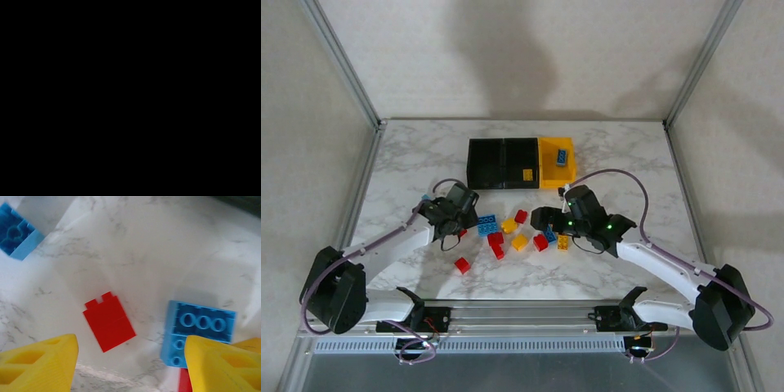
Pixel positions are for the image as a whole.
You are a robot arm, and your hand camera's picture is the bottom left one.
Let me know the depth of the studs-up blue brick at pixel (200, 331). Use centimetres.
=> 15.5 centimetres
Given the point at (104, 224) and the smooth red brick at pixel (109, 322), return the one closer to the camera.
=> the smooth red brick at pixel (109, 322)
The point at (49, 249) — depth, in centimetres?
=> 15.4 centimetres
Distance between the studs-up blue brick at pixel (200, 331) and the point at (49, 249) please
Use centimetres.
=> 16.7 centimetres
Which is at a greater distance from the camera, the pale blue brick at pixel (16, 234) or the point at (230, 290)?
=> the point at (230, 290)
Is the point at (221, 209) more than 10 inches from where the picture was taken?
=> nope
